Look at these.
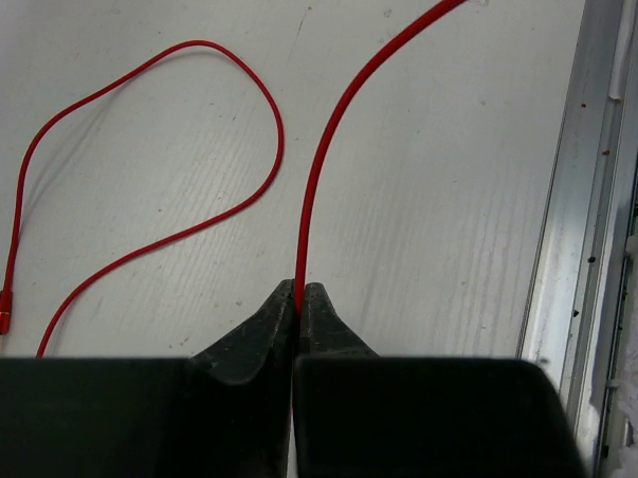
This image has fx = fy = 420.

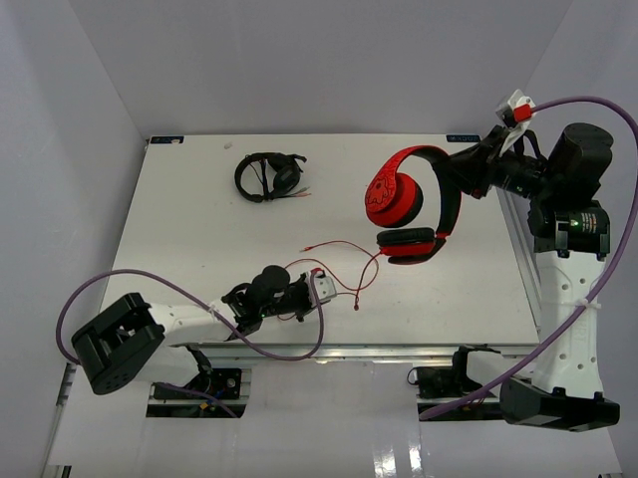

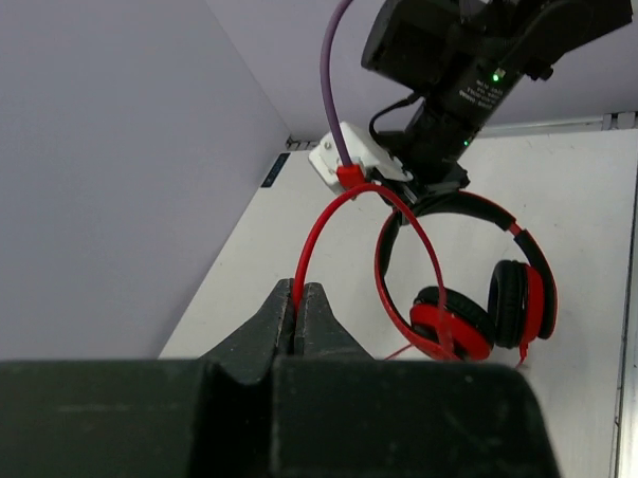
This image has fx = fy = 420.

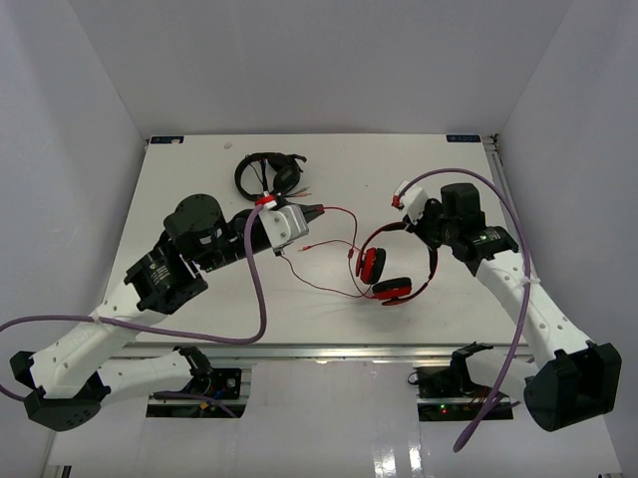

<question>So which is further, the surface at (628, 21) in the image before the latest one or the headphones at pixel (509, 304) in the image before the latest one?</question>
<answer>headphones at pixel (509, 304) in the image before the latest one</answer>
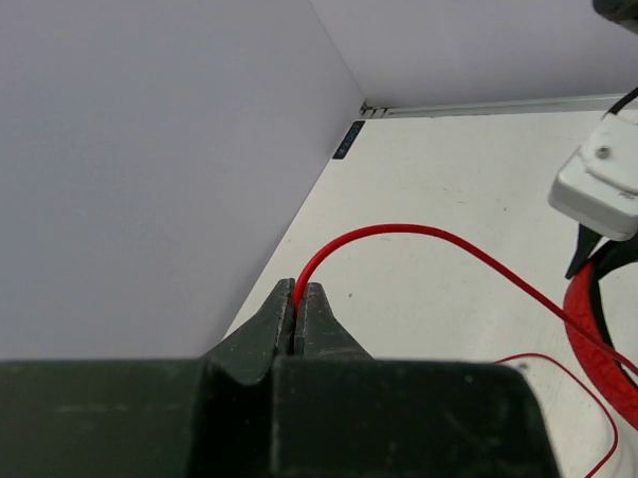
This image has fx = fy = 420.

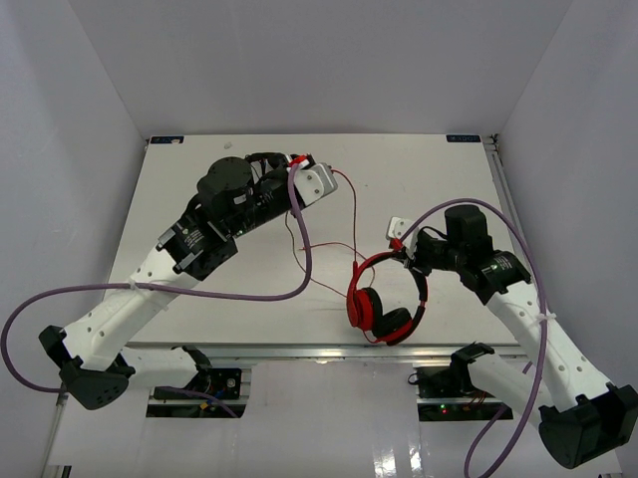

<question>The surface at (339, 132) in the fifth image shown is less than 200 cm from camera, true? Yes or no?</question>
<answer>yes</answer>
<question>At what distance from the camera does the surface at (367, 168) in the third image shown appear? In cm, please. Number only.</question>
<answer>33</answer>
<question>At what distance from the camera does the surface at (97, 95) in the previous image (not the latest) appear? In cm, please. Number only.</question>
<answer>56</answer>
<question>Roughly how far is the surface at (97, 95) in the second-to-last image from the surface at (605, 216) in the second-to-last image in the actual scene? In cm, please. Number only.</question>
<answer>60</answer>
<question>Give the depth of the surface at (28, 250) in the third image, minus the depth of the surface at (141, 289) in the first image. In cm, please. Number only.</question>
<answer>38</answer>
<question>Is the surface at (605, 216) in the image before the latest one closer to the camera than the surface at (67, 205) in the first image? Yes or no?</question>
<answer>yes</answer>
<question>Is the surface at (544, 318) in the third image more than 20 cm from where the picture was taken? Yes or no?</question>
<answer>yes</answer>
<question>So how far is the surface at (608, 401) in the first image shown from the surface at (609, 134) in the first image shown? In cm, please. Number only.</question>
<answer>14</answer>
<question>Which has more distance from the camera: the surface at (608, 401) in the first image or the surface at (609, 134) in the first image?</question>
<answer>surface at (609, 134) in the first image</answer>
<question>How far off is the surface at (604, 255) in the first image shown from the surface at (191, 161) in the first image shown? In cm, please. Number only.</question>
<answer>22</answer>
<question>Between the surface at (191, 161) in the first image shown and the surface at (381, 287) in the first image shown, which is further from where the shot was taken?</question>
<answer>surface at (191, 161) in the first image shown</answer>
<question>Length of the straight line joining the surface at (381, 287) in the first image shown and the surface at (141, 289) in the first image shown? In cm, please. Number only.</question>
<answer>13</answer>
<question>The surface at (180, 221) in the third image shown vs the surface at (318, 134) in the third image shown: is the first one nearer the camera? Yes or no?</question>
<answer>yes</answer>
